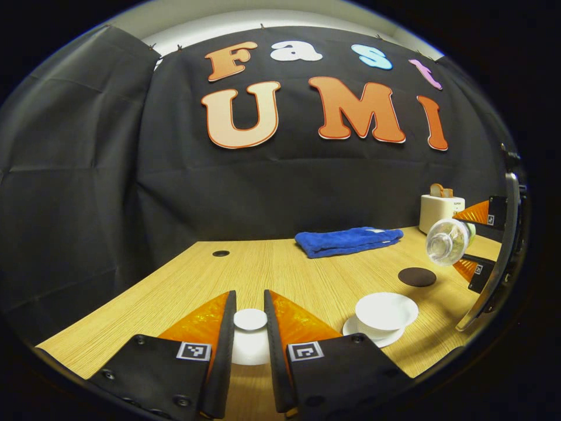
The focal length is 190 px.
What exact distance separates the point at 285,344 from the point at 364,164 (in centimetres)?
72.6

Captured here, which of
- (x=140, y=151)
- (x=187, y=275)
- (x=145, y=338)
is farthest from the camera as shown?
(x=140, y=151)

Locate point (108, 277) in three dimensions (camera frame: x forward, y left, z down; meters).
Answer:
(0.348, 0.505, 0.235)

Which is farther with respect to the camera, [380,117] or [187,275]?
[380,117]

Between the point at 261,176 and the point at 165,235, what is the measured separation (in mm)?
508

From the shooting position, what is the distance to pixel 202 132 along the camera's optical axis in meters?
0.658

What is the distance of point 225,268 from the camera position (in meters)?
0.467

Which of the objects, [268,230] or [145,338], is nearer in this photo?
[145,338]

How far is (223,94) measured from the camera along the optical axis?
2.051 feet

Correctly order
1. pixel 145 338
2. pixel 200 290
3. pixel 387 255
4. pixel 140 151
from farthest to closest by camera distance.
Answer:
pixel 140 151 > pixel 387 255 > pixel 200 290 > pixel 145 338

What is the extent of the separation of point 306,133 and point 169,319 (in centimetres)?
73.9

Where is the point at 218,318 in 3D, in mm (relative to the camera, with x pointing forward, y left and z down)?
(95, 35, 78)

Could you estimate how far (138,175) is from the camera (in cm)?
60.9

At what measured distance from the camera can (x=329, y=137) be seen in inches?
25.44

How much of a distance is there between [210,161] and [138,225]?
1.372 feet

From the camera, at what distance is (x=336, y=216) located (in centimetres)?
71.0

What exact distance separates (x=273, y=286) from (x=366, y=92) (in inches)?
33.72

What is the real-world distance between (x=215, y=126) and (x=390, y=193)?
77.6 cm

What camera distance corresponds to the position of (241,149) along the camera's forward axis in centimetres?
67.0

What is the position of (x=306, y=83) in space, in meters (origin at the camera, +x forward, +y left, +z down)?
(0.601, -0.139, -0.589)

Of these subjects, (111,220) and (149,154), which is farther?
(149,154)

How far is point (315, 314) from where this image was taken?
0.266 m

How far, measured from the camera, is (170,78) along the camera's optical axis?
1.929 feet
